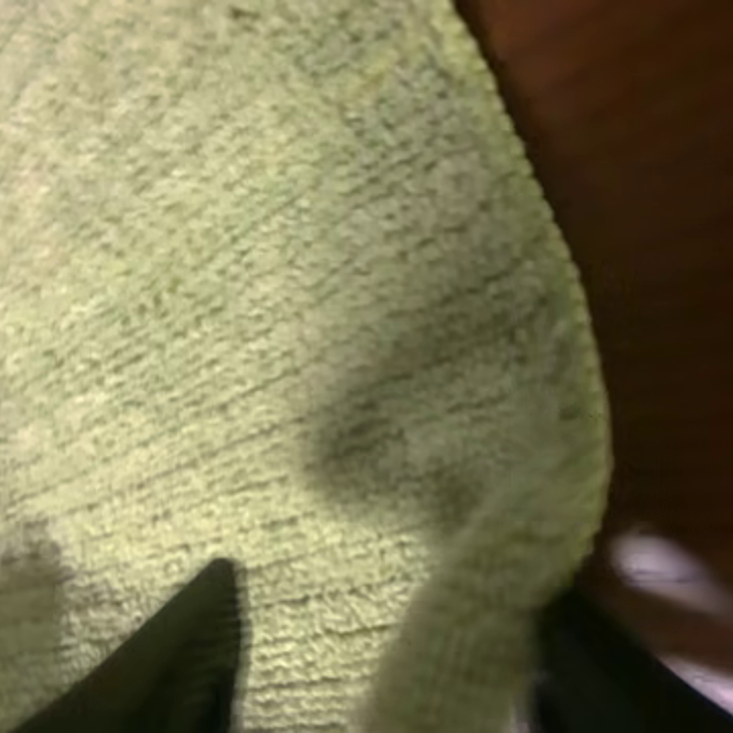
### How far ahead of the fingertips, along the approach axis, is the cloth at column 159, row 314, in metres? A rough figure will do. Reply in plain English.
Along where the gripper points, the separation between its tips and the cloth at column 159, row 314 is 0.03 metres.

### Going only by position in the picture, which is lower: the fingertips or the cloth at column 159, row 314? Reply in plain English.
The fingertips are lower in the picture.

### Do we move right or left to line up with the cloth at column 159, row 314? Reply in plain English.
The lateral correction needed for the cloth at column 159, row 314 is to the left.

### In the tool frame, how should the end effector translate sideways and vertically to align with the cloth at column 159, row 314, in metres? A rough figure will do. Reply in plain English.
The in-plane displacement from the gripper axis to the cloth at column 159, row 314 amounts to 0.04 metres to the left and 0.03 metres up.

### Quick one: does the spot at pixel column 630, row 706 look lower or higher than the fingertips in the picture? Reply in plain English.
The spot at pixel column 630, row 706 is lower in the picture.

